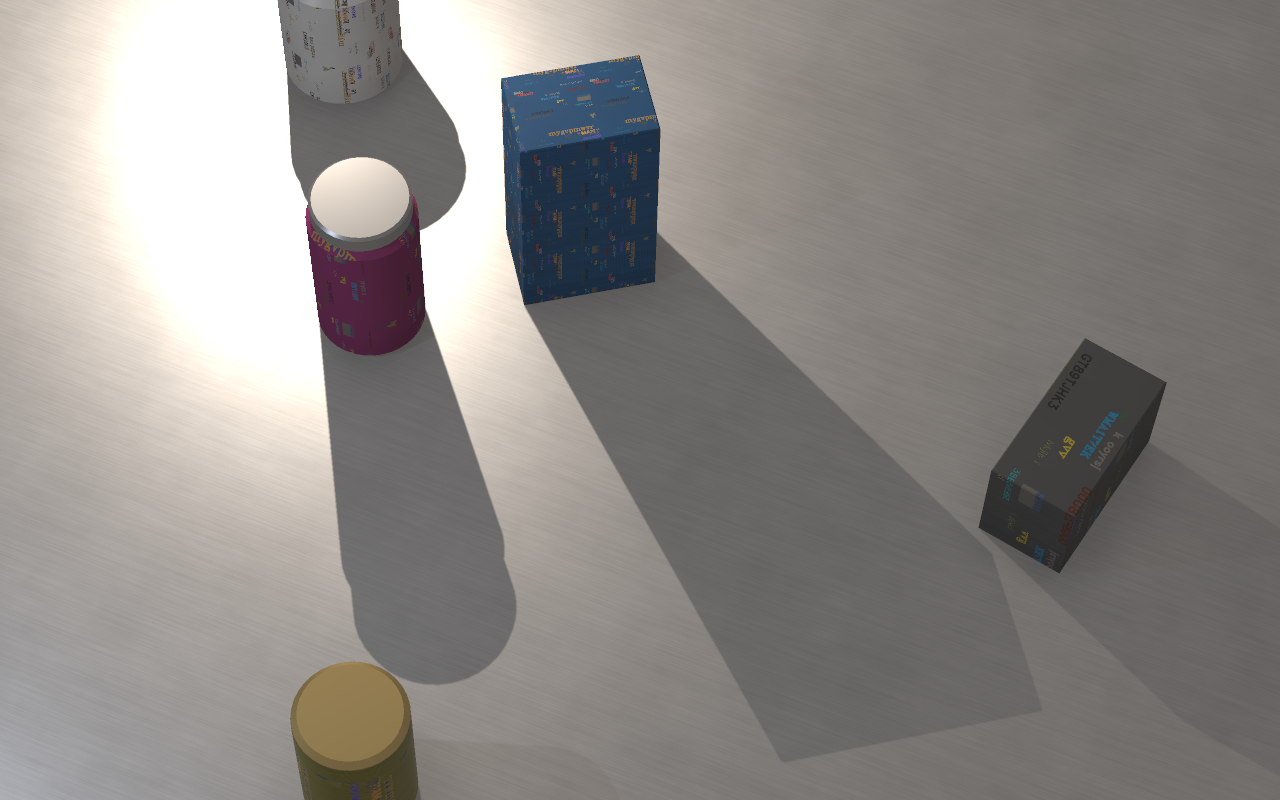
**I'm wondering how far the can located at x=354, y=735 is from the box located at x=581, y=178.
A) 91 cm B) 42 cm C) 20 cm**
B

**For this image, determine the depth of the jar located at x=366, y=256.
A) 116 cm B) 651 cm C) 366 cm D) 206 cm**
D

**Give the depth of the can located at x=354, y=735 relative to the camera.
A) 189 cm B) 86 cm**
A

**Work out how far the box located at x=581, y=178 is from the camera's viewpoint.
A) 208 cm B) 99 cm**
A

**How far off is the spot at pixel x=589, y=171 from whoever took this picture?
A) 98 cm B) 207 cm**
B

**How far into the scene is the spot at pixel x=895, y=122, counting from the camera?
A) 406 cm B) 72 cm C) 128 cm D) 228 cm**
D

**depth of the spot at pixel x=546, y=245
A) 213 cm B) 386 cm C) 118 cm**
A

